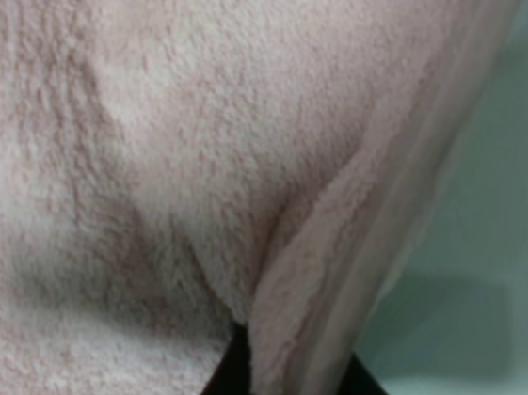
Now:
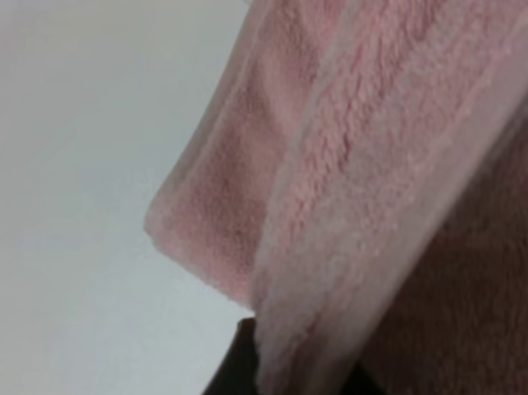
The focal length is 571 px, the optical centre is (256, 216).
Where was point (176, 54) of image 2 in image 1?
out of view
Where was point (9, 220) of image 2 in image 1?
out of view
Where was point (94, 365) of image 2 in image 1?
out of view
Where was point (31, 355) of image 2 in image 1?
out of view
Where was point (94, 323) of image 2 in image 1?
out of view
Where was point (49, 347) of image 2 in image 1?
out of view
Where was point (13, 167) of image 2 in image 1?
out of view
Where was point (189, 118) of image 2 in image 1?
out of view
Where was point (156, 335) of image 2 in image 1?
out of view
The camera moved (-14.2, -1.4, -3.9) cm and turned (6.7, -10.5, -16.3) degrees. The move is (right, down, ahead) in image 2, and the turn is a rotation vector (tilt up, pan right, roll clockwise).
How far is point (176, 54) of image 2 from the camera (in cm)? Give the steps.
Match in image 1: out of view, so can't triangulate
Estimated depth ≈ 19.9 cm
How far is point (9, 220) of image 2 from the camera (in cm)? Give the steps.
Match in image 1: out of view, so can't triangulate
Estimated depth ≈ 22.4 cm
